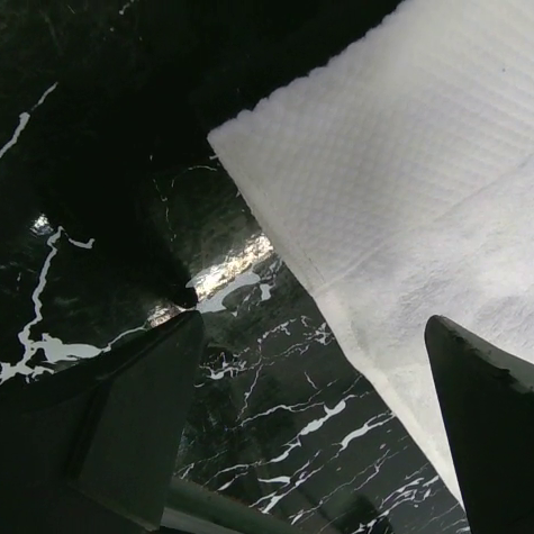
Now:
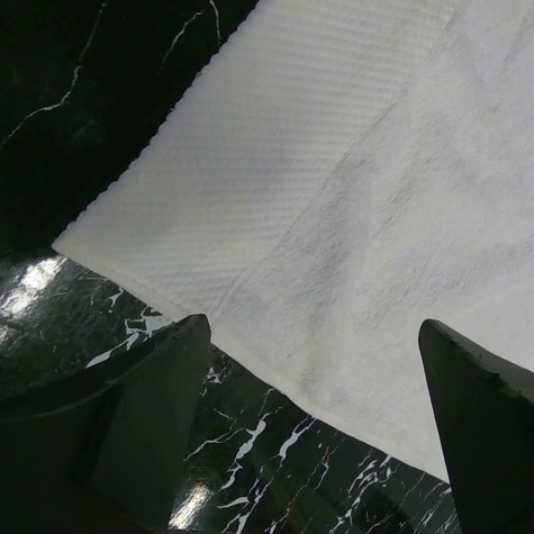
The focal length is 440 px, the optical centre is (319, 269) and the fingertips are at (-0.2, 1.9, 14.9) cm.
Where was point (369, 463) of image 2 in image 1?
[415, 479]
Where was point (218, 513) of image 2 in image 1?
[256, 485]
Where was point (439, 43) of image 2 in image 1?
out of view
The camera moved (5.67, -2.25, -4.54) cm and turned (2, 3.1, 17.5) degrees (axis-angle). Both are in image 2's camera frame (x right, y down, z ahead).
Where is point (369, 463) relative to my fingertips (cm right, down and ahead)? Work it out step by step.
Same point in image 1: (415, 479)
Lens distortion: small
With the camera's turn undone = (415, 479) rotated by (-2, -3.1, -17.5) degrees = (453, 459)
Disparity in x = 453 − 369 = 84 px
Pixels from centre = 453 − 319 = 134 px
Depth = (focal length × move right − pixels from centre × move ahead) ÷ disparity = (440 × 5.67 − 134 × (-4.54)) ÷ 84 = (2494.8 − (-608.36)) ÷ 84 = 3103.16 ÷ 84 = 36.9 cm
Right of the camera = (x − centre x) × depth ÷ focal length = (369 − 319) × 36.9 ÷ 440 = 4.2 cm
Down from the camera = (y − centre y) × depth ÷ focal length = (463 − 269) × 36.9 ÷ 440 = 16.3 cm
From the fingertips = (right, down, depth) − fingertips = (4.2, 16.3, 36.9) − (-0.2, 1.9, 14.9) = (4.4, 14.4, 22.0) cm
If I closed now, would that point be between the fingertips? no
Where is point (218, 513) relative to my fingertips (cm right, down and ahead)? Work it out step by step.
Same point in image 1: (256, 485)
Lens distortion: small
With the camera's turn undone = (256, 485) rotated by (-2, -3.1, -17.5) degrees = (303, 518)
Disparity in x = 303 − 218 = 85 px
Pixels from centre = 303 − 319 = -16 px
Depth = (focal length × move right − pixels from centre × move ahead) ÷ disparity = (440 × 5.67 − (-16) × (-4.54)) ÷ 85 = (2494.8 − 72.64) ÷ 85 = 2422.16 ÷ 85 = 28.5 cm
Right of the camera ≈ -6.6 cm
Down from the camera ≈ 16.0 cm
From the fingertips = (right, down, depth) − fingertips = (-6.6, 16.0, 28.5) − (-0.2, 1.9, 14.9) = (-6.4, 14.1, 13.6) cm
If I closed now, would that point be between the fingertips? no
